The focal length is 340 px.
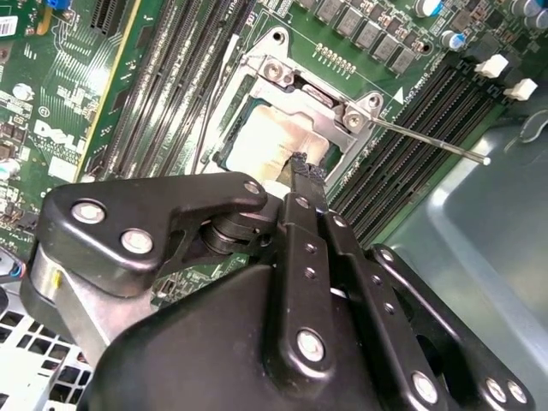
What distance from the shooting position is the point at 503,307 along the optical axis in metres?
0.135

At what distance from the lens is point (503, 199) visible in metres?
0.160

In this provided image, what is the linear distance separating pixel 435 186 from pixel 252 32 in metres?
0.131

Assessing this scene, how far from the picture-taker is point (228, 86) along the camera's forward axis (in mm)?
161

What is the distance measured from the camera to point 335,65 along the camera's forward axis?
15.9 cm

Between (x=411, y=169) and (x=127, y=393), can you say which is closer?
(x=127, y=393)

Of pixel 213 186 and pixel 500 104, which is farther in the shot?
pixel 500 104

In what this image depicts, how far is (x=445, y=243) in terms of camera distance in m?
0.175

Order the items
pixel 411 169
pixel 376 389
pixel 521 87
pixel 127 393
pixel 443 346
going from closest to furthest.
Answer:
pixel 127 393, pixel 376 389, pixel 443 346, pixel 521 87, pixel 411 169

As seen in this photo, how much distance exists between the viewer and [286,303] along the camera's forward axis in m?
0.069

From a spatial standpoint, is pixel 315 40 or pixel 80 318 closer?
pixel 80 318

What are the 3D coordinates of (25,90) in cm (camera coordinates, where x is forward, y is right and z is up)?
(15.9, -11.7, 5.4)

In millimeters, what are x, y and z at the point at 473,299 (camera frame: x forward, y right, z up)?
(148, 88, -42)

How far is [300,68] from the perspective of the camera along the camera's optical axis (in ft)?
0.512

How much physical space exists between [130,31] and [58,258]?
91 millimetres

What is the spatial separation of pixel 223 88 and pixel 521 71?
0.145 meters

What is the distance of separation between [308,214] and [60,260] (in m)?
0.073

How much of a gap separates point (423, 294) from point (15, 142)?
20.2 cm

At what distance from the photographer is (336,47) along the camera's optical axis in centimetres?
15.5

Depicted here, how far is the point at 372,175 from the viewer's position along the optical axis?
0.623ft

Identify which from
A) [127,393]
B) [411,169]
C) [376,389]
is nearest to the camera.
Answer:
[127,393]

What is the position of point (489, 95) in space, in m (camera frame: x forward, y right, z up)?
(0.163, 0.105, 0.052)

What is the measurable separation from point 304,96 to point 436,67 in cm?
6.5
